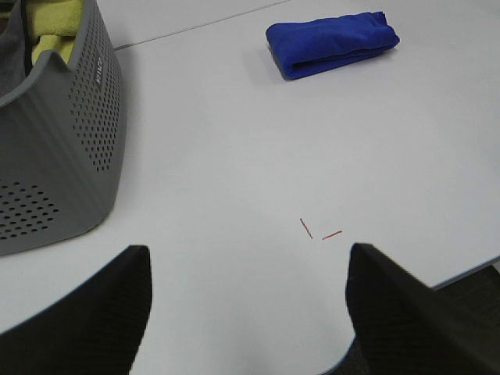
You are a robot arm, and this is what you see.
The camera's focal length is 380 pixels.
the blue towel seen at (332, 43), width
around 2.9 inches
Which object has the greater depth, the blue towel seen at (332, 43) or the grey perforated basket seen at (58, 149)?
the blue towel
Work out how far the white table seen at (235, 156) is from the blue towel seen at (332, 43).
around 8.8 inches
Guess the length of the blue towel seen at (332, 43).
around 6.7 inches
